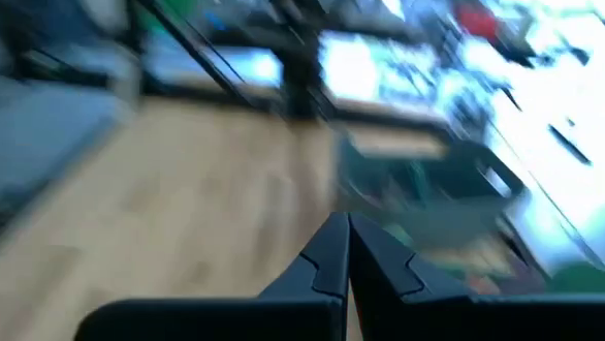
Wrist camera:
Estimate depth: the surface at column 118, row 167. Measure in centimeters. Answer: Roughly 56.8cm.
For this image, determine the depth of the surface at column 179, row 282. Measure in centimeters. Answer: Looks like 41.7cm.
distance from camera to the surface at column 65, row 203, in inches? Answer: Looks like 19.5in.
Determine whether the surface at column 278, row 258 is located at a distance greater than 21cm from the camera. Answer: yep
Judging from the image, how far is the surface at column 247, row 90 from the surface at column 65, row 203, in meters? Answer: Best guess: 0.449m.
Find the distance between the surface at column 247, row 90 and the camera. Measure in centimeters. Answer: About 81.3cm from the camera.
